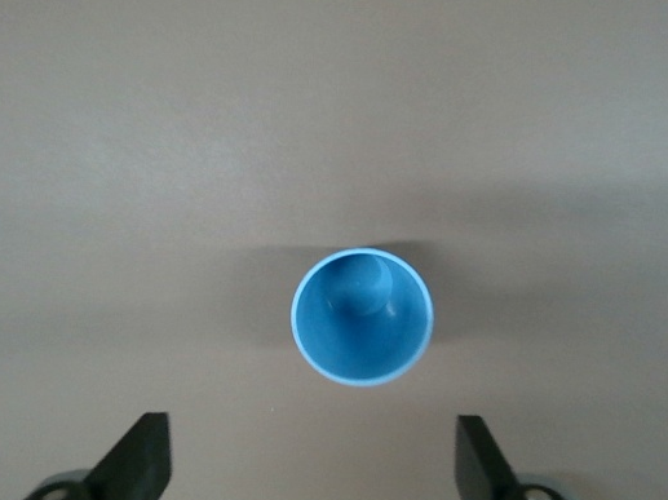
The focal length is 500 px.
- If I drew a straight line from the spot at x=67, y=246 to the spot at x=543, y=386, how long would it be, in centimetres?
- Roughly 39.7cm.
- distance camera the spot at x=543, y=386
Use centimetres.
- Roughly 40.2cm.
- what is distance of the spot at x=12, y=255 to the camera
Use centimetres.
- Roughly 39.8cm.
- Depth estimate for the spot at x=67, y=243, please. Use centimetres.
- Roughly 39.5cm.
